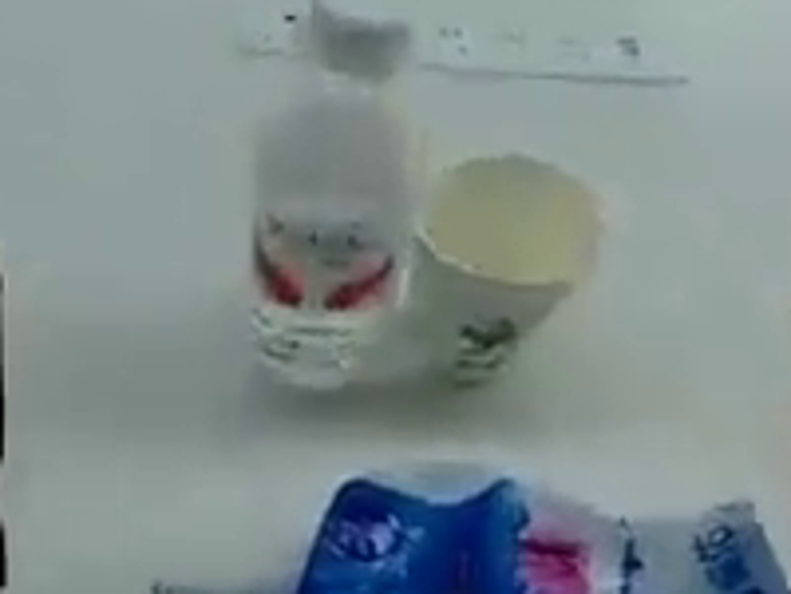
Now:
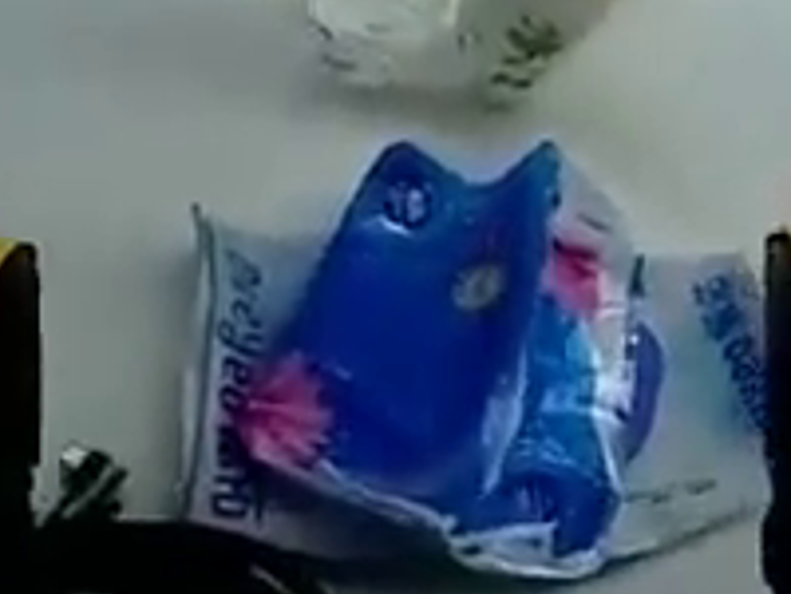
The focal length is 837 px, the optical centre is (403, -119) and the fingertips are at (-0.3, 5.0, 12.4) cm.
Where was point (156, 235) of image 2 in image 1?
[123, 591]
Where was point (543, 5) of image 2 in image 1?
[492, 306]
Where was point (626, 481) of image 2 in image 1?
out of view
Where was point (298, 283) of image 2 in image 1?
out of view
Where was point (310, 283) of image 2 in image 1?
out of view
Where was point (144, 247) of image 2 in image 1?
out of view
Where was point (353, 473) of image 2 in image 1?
out of view
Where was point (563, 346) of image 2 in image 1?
out of view
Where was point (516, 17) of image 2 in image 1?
[465, 318]
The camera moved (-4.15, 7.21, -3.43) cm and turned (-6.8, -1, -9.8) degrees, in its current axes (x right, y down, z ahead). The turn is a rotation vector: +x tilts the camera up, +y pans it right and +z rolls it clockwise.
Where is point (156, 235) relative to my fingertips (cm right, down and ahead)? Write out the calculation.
Match in image 1: (123, 591)
Lens distortion: too large to triangulate
Estimated depth ≈ 24.9 cm
Right of the camera ≈ -8.1 cm
Down from the camera ≈ 11.6 cm
From the fingertips = (right, down, depth) - fingertips = (-8.1, 11.6, 24.9) - (-0.3, 5.0, 12.4) = (-7.8, 6.6, 12.5) cm
Between the fingers? no
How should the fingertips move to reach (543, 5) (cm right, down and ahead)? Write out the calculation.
Match in image 1: (492, 306)
Lens distortion: too large to triangulate
Estimated depth ≈ 31.7 cm
Right of the camera = (x - centre x) * depth / focal length = (543 - 403) * 31.7 / 837 = 5.3 cm
Down from the camera = (y - centre y) * depth / focal length = (5 - (-119)) * 31.7 / 837 = 4.7 cm
From the fingertips = (right, down, depth) - fingertips = (5.3, 4.7, 31.7) - (-0.3, 5.0, 12.4) = (5.6, -0.3, 19.3) cm
Between the fingers? no
